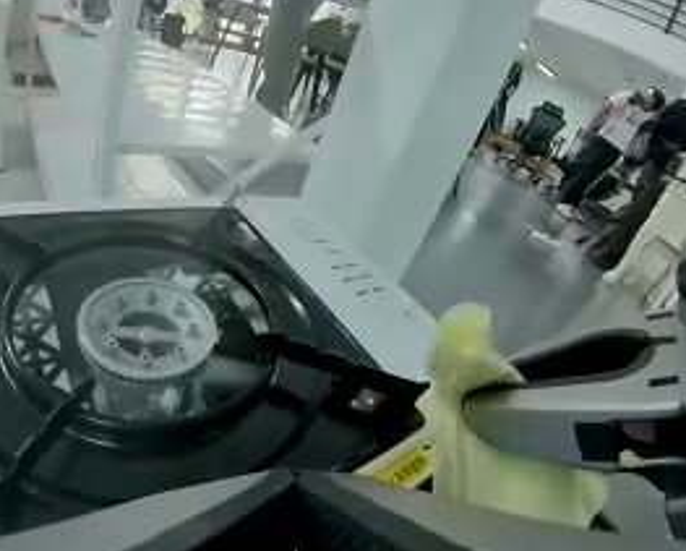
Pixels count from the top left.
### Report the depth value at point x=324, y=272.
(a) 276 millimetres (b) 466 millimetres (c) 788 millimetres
(a)

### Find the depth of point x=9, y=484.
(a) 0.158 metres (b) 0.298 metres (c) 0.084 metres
(c)

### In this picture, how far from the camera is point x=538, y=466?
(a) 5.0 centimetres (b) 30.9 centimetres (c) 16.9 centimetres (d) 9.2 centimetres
(c)

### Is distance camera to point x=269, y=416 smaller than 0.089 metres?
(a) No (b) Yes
(a)

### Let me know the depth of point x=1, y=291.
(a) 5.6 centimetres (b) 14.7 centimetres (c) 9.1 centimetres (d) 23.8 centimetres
(b)

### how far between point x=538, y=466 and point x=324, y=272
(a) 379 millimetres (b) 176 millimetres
(b)

